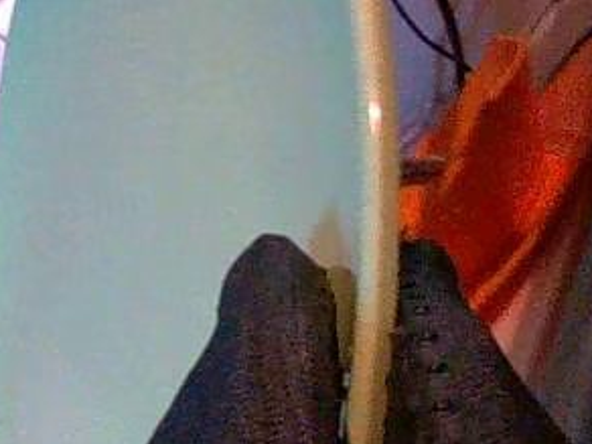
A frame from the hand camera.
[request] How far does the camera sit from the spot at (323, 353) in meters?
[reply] about 0.073 meters
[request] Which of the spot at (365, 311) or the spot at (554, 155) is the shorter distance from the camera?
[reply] the spot at (365, 311)
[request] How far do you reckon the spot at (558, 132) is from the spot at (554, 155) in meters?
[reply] about 0.012 meters
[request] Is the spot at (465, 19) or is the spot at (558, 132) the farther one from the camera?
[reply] the spot at (465, 19)
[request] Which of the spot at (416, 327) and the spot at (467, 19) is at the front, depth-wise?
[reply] the spot at (416, 327)
